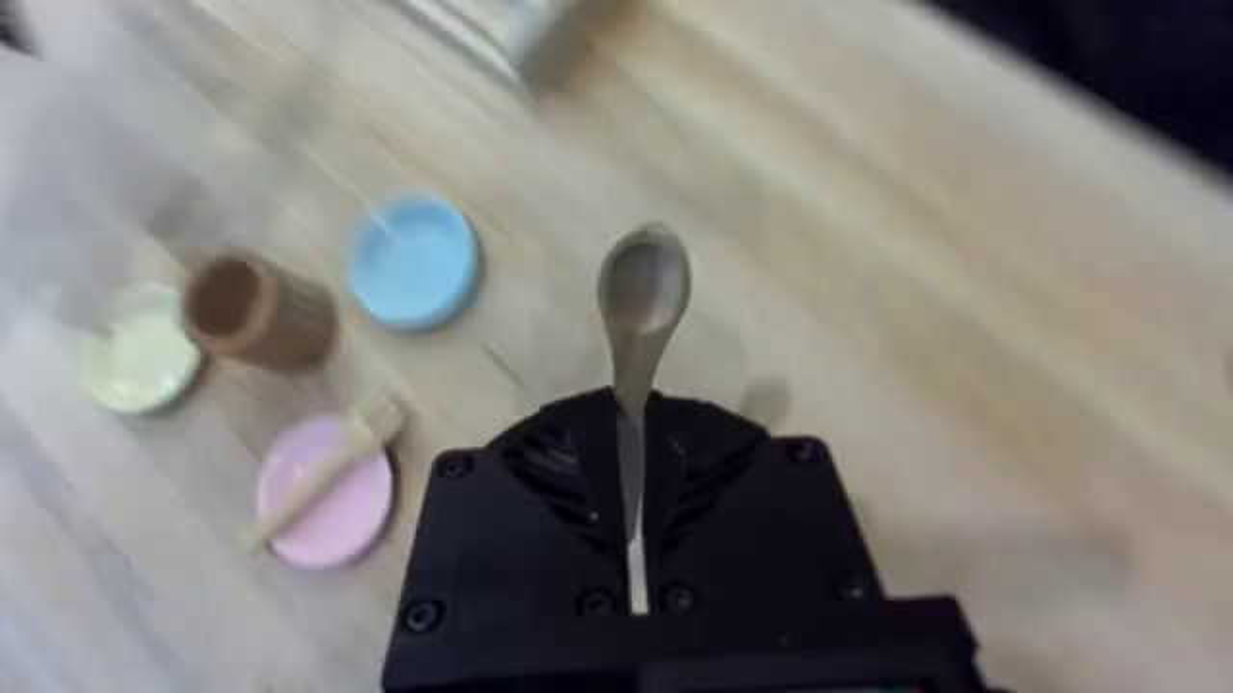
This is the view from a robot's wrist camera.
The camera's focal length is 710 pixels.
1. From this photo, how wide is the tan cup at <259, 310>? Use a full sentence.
In reality, the tan cup at <259, 310> is 5.6 cm wide.
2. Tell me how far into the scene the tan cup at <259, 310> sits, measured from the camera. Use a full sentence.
Along the camera's viewing axis, the tan cup at <259, 310> is 37.1 cm out.
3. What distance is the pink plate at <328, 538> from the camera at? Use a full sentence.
Relative to the camera, the pink plate at <328, 538> sits at a depth of 38.4 cm.
